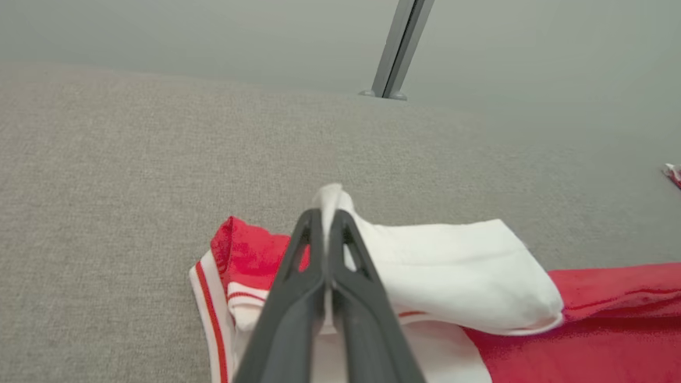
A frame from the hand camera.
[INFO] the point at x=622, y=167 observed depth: 47.5 cm
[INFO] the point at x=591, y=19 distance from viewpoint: 72.4 cm
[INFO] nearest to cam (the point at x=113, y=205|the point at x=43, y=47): The point at x=113, y=205
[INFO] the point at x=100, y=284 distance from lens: 21.0 cm
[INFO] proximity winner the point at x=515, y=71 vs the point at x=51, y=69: The point at x=51, y=69
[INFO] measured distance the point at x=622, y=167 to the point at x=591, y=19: 41.8 cm
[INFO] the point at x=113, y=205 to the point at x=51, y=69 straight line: 23.3 cm
